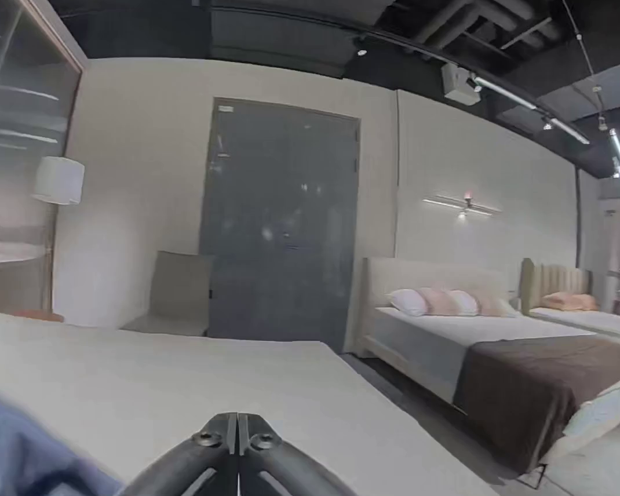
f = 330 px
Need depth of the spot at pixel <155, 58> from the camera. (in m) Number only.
2.656

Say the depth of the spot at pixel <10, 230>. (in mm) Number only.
1674

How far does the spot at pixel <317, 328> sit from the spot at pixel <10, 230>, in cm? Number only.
275.6

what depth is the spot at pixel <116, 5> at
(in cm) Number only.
254.0

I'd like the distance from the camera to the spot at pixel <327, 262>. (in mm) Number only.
3094

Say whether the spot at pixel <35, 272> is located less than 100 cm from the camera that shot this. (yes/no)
No

